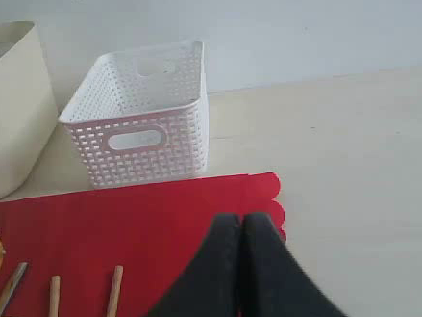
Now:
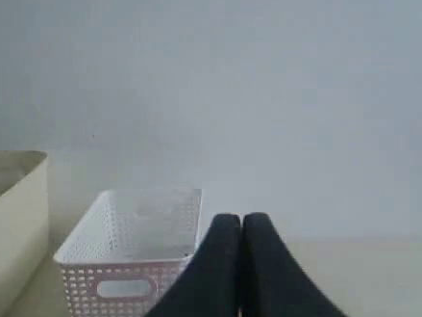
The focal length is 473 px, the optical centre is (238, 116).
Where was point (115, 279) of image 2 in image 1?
[125, 133]
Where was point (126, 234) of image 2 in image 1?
[133, 94]
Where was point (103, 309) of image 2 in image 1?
[118, 161]
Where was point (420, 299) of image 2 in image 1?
out of view
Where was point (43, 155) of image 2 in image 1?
[31, 24]
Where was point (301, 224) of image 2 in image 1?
[308, 64]
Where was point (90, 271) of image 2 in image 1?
[98, 127]
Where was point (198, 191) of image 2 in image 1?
[198, 42]
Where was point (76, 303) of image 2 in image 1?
[91, 159]
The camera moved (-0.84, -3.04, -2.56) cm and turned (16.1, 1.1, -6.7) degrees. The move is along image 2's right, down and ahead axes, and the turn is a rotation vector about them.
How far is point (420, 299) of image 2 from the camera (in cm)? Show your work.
Match in image 1: out of view, so can't triangulate
Depth by eye ~ 56.1 cm
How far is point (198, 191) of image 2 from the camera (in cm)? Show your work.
Match in image 1: (198, 42)
Lens distortion: small
With the camera's turn undone = (198, 42) rotated by (-16.1, -1.1, 6.7) degrees = (190, 171)
Shift in y = 171 - 191 = -20 px
Pixels from centre = 171 - 116 = 55 px
Depth = (focal length * move down - pixels from centre * move ahead) / shift = (473 * (-3.04) - 55 * (-2.56)) / (-20) = (-1437.92 - (-140.8)) / (-20) = -1297.12 / (-20) = 64.9 cm
